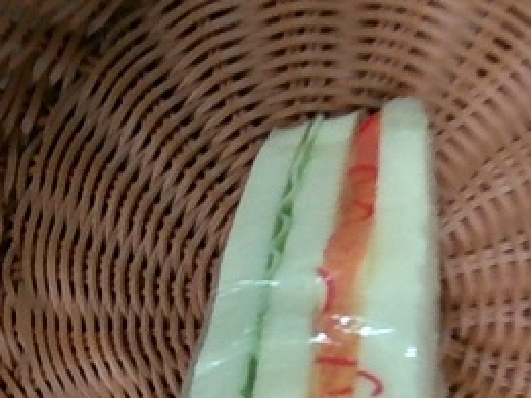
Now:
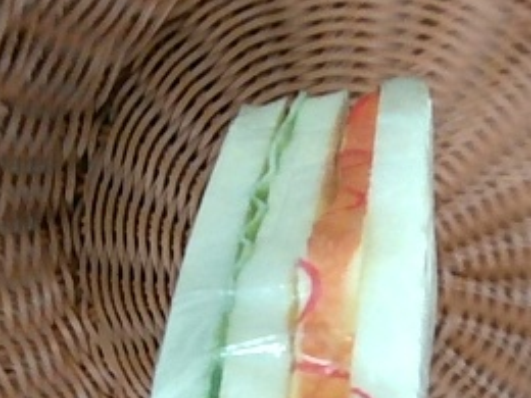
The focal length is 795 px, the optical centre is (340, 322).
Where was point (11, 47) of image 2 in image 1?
out of view
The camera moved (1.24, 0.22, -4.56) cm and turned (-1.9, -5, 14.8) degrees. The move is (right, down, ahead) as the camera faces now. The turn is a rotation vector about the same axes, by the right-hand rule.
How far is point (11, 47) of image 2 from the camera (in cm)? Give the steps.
Same point in image 1: out of view, so can't triangulate
Estimated depth ≈ 25.4 cm
